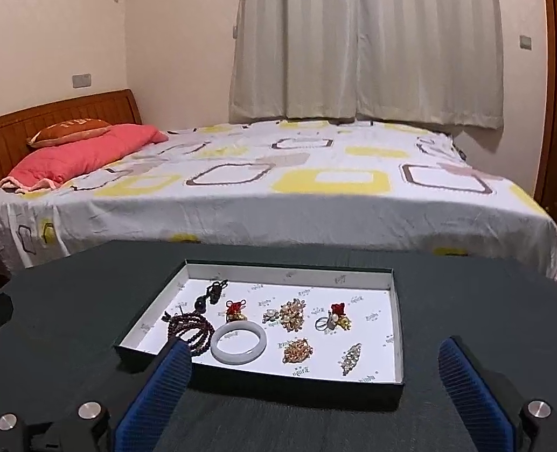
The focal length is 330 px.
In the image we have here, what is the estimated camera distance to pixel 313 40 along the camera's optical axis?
1729mm

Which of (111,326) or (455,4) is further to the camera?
(455,4)

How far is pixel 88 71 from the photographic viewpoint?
179.9 centimetres

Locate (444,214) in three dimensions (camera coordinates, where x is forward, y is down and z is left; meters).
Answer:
(0.589, -0.026, -0.321)

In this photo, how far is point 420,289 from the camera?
46.7cm

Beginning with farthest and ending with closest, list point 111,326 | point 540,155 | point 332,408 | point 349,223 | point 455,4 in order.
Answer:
1. point 540,155
2. point 455,4
3. point 349,223
4. point 111,326
5. point 332,408

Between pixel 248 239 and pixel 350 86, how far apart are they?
1457 millimetres

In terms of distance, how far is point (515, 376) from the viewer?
10.78 inches

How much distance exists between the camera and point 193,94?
2.135 meters

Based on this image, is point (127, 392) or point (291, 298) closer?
point (127, 392)

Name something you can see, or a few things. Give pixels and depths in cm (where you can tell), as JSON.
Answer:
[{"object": "white bangle", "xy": [238, 343]}, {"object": "dark cloth-covered table", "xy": [505, 292], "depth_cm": 42.7}, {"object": "dark red bead string", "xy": [190, 327]}, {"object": "small silver pin", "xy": [350, 358], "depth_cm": 34.5}]

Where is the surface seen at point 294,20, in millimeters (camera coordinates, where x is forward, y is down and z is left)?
(1687, -1219, -62)

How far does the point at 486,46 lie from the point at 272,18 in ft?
4.236

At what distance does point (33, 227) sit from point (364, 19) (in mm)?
1923

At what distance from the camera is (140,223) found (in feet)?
2.586

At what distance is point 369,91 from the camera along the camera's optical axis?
179.2 centimetres

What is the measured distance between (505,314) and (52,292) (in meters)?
0.788

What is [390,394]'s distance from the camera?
27.4 cm
